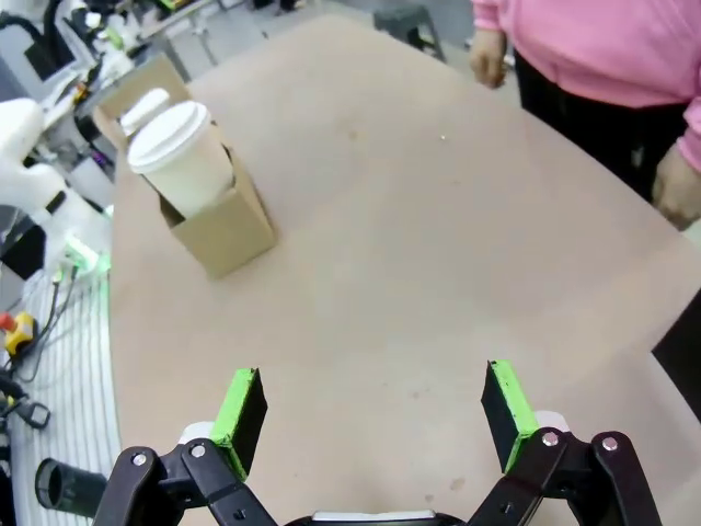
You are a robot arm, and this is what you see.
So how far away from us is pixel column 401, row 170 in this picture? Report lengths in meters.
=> Approximately 0.45 m.
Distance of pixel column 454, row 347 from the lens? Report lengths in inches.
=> Depth: 12 in.
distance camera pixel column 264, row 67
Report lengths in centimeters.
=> Estimated at 76 cm.
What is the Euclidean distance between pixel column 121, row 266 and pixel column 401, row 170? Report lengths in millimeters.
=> It's about 414 mm.
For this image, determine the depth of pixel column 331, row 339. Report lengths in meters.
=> I'd say 0.35 m.
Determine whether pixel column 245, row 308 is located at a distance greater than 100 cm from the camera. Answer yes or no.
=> no
